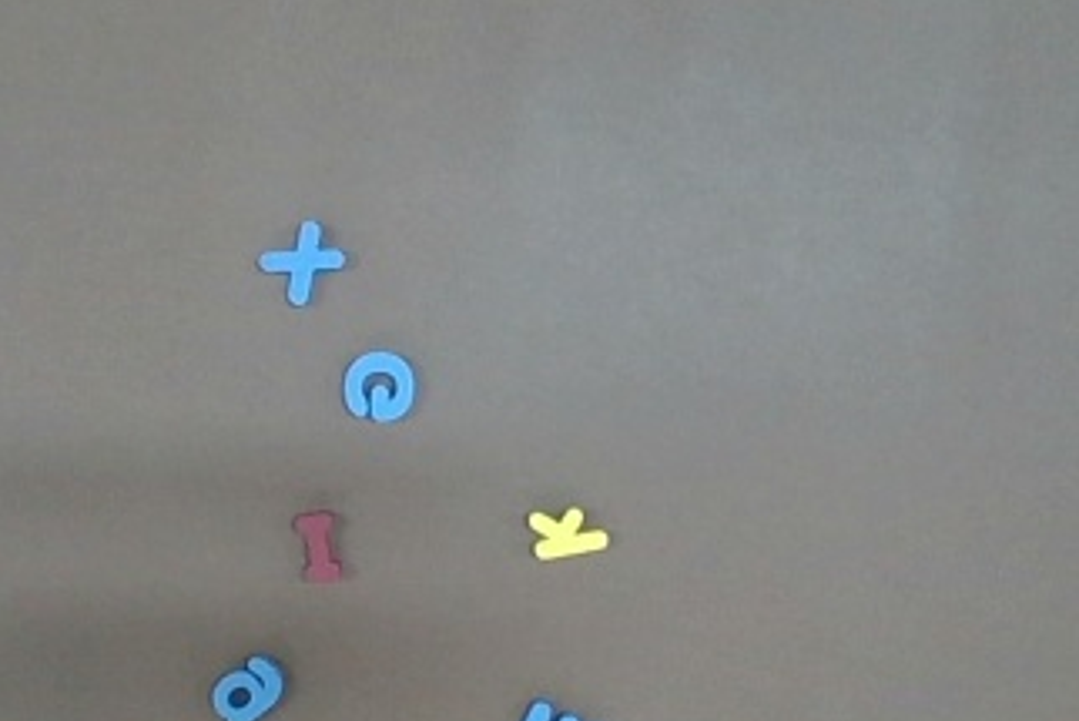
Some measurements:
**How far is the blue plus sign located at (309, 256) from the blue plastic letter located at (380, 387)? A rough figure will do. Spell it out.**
seven centimetres

